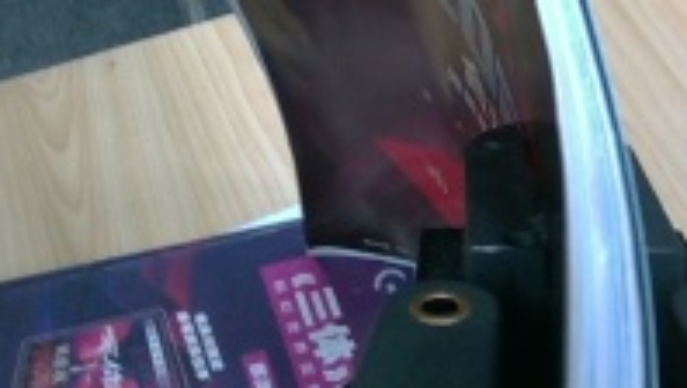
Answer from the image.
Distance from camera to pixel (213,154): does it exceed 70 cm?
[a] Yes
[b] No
[b]
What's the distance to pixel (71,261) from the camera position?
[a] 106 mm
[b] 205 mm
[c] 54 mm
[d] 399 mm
[d]
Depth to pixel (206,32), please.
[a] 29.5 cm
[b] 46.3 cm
[b]
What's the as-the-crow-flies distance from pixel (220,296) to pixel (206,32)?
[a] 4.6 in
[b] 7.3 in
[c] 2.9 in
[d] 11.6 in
[b]
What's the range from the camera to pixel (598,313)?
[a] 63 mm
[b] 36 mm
[a]
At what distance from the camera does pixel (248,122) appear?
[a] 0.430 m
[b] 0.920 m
[a]
